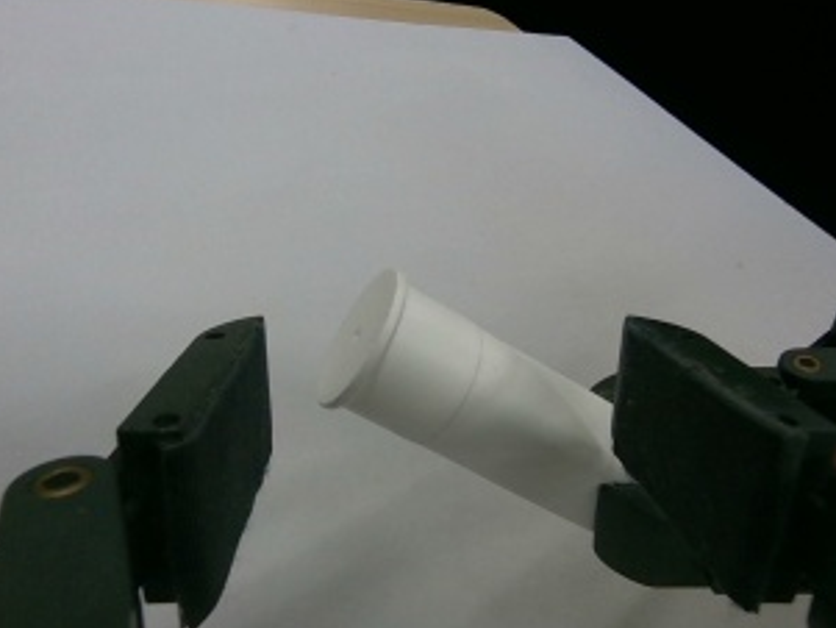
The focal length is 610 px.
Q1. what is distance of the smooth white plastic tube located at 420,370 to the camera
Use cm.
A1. Its depth is about 10.0 cm.

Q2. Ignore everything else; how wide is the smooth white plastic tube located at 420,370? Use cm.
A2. Around 2.3 cm across.

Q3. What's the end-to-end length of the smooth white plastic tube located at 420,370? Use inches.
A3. Estimated 2.2 in.

